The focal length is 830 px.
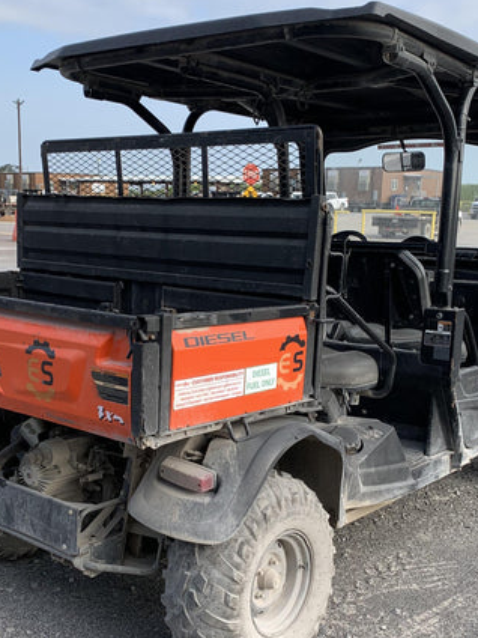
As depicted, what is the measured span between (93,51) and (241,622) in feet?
8.06

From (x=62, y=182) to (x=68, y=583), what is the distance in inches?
76.3

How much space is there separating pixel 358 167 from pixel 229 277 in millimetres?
2128

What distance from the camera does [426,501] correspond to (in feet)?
16.4

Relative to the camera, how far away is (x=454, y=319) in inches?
151

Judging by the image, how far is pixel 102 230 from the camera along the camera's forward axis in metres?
3.91

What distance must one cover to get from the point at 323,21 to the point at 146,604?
246 cm

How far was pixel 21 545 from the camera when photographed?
386cm

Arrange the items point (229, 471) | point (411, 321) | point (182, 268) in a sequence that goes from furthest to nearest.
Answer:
point (411, 321), point (182, 268), point (229, 471)

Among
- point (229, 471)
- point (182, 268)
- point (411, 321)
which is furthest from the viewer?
point (411, 321)

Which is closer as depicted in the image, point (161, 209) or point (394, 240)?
point (161, 209)

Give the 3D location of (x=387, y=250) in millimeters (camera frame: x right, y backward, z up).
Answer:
(812, -4643, 371)

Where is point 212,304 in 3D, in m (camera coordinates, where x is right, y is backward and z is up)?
(-0.11, -3.58, 0.06)

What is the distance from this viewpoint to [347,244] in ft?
16.2

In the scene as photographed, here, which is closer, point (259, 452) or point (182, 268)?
point (259, 452)

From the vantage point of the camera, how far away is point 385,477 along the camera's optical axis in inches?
145

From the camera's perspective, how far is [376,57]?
3713 millimetres

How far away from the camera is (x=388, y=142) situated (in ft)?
17.3

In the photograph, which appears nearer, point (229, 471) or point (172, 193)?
point (229, 471)

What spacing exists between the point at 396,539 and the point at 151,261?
200cm

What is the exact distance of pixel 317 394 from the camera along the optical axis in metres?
3.19

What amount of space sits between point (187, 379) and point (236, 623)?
2.95ft

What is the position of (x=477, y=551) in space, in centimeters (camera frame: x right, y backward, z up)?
(125, -430, -122)
